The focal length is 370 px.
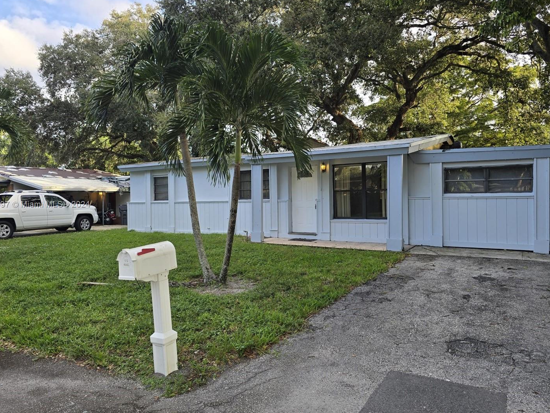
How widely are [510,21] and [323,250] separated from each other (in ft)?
18.3

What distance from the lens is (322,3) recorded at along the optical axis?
480 inches

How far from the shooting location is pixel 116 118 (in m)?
19.0

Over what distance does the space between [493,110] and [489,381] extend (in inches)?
715

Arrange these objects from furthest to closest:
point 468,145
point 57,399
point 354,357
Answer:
point 468,145, point 354,357, point 57,399

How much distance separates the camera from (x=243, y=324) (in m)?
3.89

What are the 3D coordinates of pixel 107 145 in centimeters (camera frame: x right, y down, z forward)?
(-1088, -393, 2414)

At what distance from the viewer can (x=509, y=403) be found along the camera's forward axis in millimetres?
2437

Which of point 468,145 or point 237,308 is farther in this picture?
point 468,145

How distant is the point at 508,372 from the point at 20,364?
13.3 ft

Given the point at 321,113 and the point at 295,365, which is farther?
the point at 321,113

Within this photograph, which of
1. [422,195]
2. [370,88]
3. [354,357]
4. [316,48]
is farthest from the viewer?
[370,88]

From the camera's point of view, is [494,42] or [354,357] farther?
[494,42]

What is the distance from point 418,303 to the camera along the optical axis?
4.65m

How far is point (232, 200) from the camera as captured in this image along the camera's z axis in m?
5.54

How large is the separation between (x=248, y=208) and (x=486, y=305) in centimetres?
748

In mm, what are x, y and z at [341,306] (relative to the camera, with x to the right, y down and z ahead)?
(832, 1241, 4608)

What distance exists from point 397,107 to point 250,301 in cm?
1530

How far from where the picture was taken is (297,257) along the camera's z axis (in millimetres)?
7396

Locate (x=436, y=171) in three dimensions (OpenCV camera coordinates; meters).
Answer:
(3.74, -0.80, 8.52)

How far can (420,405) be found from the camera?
2436mm

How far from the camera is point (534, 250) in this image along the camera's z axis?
7663 millimetres

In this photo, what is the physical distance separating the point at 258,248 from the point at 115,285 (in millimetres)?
3708
